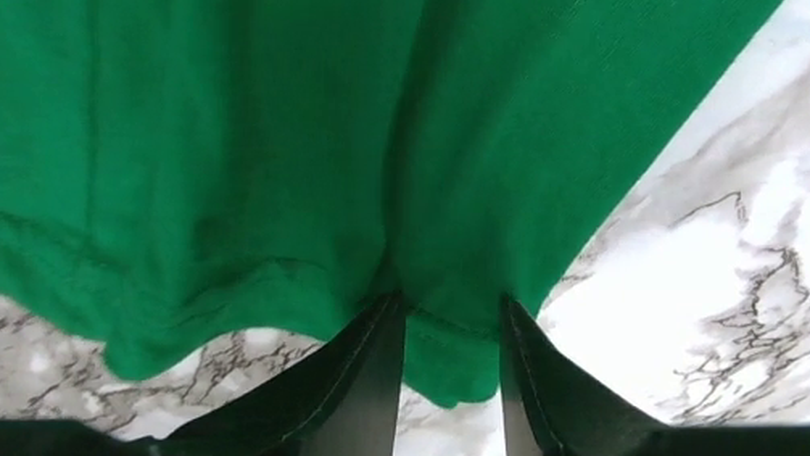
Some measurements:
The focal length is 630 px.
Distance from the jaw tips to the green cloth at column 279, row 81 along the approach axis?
The green cloth at column 279, row 81 is 1.4 centimeters ahead.
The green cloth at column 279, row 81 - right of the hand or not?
No
